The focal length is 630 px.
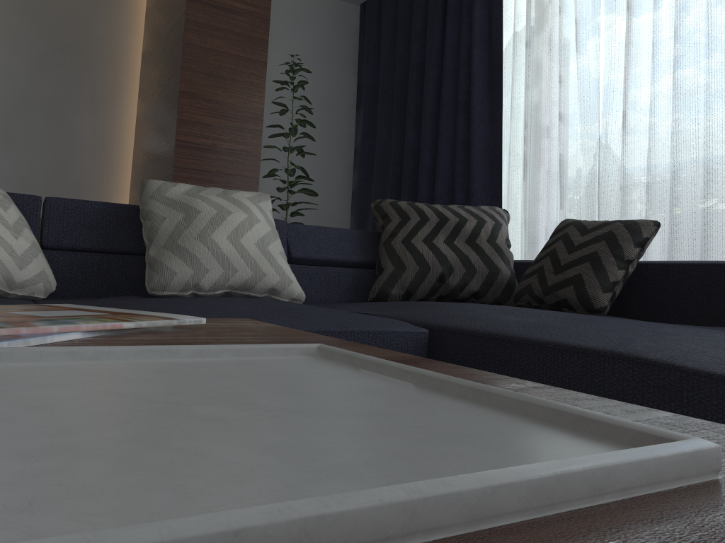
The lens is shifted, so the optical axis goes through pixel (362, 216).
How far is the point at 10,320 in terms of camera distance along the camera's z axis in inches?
20.4

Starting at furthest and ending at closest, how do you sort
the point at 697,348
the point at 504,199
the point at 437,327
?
1. the point at 504,199
2. the point at 437,327
3. the point at 697,348

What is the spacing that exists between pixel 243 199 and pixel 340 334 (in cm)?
87

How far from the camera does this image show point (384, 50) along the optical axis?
15.0 ft

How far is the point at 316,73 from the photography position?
4.72m

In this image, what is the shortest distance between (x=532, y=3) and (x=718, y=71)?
1.17 meters

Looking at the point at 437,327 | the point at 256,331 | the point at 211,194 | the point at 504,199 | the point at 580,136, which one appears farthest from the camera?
the point at 504,199

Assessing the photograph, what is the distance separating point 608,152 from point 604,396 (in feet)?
6.75

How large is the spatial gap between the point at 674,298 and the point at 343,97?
131 inches

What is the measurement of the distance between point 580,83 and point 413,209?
1229mm

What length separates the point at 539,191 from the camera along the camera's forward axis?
331 cm

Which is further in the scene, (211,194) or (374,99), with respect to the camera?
(374,99)

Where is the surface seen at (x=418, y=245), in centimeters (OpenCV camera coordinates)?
(22, 11, 240)

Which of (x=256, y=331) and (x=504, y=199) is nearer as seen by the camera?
(x=256, y=331)

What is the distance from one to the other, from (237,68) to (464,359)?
2328 mm

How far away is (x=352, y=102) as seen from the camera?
16.0 feet

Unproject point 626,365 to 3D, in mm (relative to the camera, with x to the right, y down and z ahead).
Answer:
(460, 261, 1090)

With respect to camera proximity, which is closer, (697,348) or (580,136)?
(697,348)

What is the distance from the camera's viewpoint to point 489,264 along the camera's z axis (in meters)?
2.36

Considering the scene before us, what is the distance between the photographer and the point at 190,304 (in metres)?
1.51

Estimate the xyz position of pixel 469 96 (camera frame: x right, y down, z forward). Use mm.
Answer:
(645, -723, 3788)

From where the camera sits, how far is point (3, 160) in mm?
3722

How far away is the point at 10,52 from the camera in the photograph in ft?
12.4
